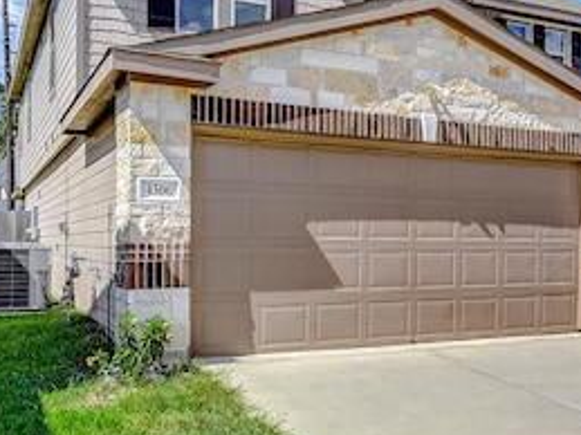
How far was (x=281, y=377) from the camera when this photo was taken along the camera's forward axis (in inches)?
266

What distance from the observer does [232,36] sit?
7.15 m

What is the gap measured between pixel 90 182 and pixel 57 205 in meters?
4.47

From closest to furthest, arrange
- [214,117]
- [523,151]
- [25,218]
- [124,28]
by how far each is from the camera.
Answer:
[214,117]
[523,151]
[124,28]
[25,218]

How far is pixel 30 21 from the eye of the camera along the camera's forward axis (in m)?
14.7

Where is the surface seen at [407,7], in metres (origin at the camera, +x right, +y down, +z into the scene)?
(1.35, -2.43, 7.88)

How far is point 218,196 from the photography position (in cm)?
741

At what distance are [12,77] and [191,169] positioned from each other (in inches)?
661

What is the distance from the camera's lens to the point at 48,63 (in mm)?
13854

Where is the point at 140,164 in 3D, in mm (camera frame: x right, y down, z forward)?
(-1406, -514, 6829)

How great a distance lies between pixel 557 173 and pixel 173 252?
5278 mm

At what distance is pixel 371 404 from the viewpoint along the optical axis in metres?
5.87

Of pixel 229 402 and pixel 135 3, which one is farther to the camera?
pixel 135 3

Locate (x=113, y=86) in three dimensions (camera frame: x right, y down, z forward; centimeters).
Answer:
(-175, -133, 717)

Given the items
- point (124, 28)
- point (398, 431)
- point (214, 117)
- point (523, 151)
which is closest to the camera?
point (398, 431)

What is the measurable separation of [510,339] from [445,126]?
2.90 m

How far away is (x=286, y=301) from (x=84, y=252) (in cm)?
388

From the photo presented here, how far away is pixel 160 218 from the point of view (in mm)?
6922

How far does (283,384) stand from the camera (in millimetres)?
6504

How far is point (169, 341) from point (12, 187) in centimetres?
1724

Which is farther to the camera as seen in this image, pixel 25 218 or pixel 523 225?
pixel 25 218

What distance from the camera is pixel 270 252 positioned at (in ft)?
25.0
